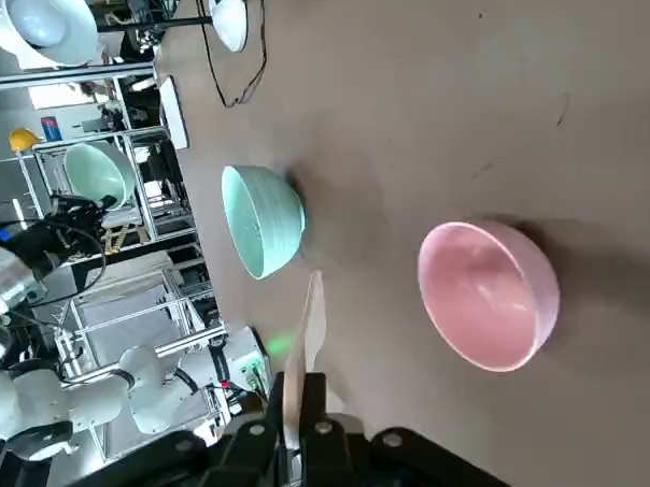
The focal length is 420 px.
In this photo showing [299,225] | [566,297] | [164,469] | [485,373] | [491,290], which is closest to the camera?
[164,469]

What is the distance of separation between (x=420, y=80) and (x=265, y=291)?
78.5 centimetres

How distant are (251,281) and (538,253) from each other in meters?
0.961

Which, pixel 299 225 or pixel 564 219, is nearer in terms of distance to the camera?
pixel 564 219

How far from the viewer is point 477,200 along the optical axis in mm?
360

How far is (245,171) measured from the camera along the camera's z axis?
0.643 m

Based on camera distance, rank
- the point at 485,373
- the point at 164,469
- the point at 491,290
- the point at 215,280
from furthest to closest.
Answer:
the point at 215,280 → the point at 485,373 → the point at 491,290 → the point at 164,469

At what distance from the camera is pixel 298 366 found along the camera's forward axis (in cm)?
15.0

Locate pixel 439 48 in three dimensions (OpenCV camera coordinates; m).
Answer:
(0.097, -0.165, 0.351)

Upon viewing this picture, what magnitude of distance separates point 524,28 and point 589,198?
0.123 m

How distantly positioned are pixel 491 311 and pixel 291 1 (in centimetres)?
46.8

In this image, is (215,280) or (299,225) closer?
(299,225)

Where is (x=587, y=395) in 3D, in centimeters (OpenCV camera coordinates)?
(20.1, 11.6, 31.6)

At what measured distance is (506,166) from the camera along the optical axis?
12.75 inches

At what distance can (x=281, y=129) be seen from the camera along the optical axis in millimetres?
698

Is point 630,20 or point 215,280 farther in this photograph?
point 215,280

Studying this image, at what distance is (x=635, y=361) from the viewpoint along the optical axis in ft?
0.905

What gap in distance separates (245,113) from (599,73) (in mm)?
683

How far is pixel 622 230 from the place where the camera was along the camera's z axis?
260mm

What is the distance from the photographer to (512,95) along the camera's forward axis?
0.303 m

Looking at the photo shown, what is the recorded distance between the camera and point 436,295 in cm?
36.9

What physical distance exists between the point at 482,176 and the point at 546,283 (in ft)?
0.355

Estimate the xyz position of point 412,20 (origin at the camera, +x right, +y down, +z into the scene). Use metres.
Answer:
(0.078, -0.199, 0.370)
